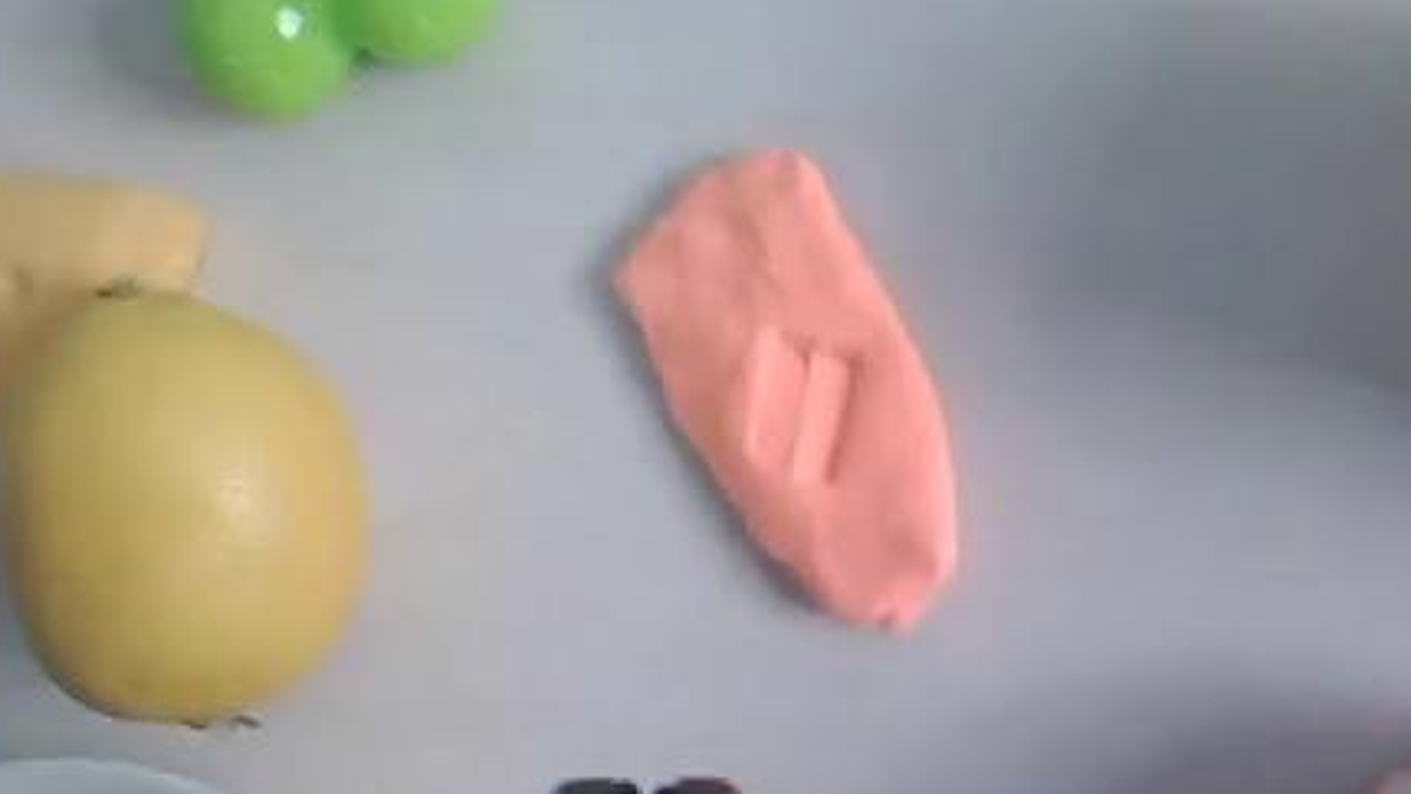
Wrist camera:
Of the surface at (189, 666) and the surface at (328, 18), the surface at (328, 18) is lower.
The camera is 27 cm above the tabletop.
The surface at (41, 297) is 4 cm above the tabletop.
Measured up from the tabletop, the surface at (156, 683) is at 5 cm.
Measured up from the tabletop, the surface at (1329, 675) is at 0 cm.
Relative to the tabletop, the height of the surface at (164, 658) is 5 cm.
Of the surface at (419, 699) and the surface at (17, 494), the surface at (17, 494) is higher.
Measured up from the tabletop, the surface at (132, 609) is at 6 cm.
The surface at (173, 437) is 6 cm above the tabletop.
